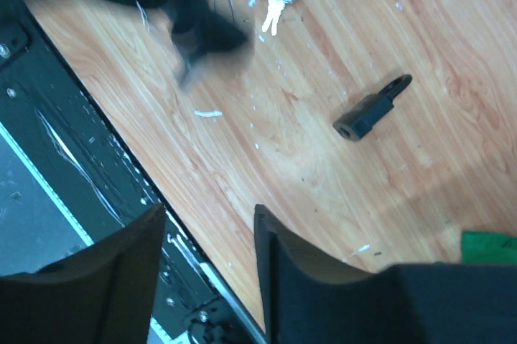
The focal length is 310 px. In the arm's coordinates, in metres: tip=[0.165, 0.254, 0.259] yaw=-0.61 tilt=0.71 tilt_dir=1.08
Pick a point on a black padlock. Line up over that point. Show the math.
Black padlock: pixel (353, 125)
Going straight down, the gripper lands at: (237, 155)
Error right in the picture ≈ 0.121 m
Error up in the picture ≈ 0.040 m
Picture right, in the arm's axes = (cos(yaw), sin(yaw)) = (cos(-0.61), sin(-0.61)) = (0.820, -0.573)
Picture up, in the arm's axes = (-sin(yaw), cos(yaw)) = (0.573, 0.820)
Move = error right × picture right + error up × picture up = 0.121 × (0.820, -0.573) + 0.040 × (0.573, 0.820) = (0.122, -0.037) m
Target = tip + move = (0.165, 0.254) + (0.122, -0.037) = (0.287, 0.217) m
Length of the move = √(0.122² + (-0.037)²) = 0.127 m
Lined up already (within 0.02 m)? 0.127 ≥ 0.02, so no
